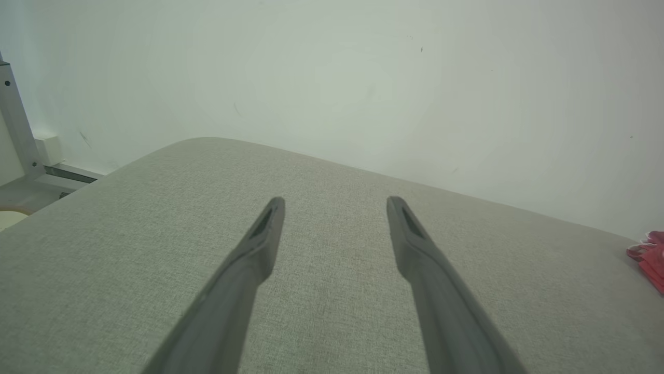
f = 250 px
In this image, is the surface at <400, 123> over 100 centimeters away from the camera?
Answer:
No
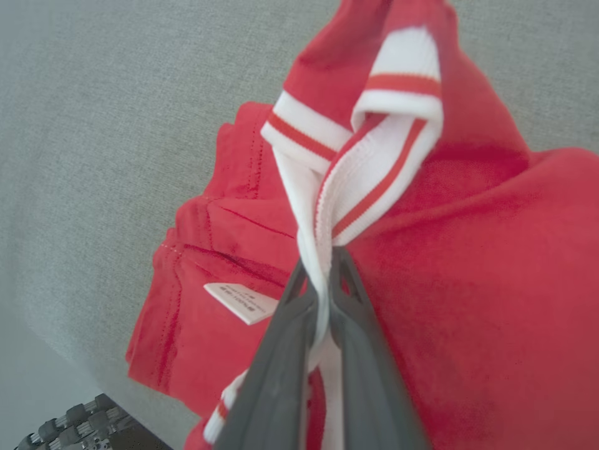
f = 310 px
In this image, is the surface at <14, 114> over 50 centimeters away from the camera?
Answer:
No
